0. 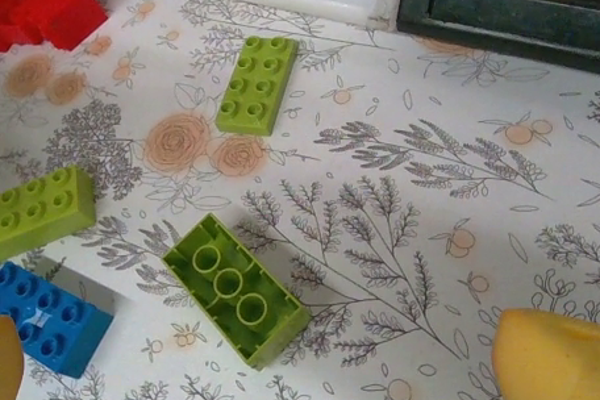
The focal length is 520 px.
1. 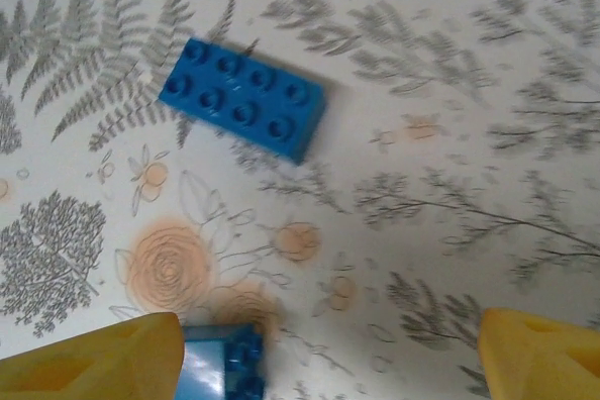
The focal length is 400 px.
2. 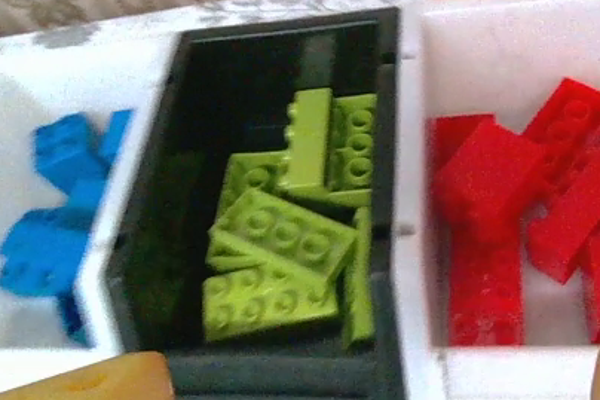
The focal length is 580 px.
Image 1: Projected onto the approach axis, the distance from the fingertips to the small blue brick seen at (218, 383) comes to 20 millimeters.
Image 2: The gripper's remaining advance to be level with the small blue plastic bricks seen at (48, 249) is 163 millimeters.
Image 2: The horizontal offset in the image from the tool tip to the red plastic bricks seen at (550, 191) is 82 millimeters to the right.
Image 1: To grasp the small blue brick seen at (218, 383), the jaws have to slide left.
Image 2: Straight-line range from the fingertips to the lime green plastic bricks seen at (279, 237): 192 millimeters.
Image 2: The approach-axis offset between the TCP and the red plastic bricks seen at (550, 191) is 170 millimeters.
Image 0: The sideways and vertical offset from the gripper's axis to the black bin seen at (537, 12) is 127 millimeters to the right and 29 millimeters up.
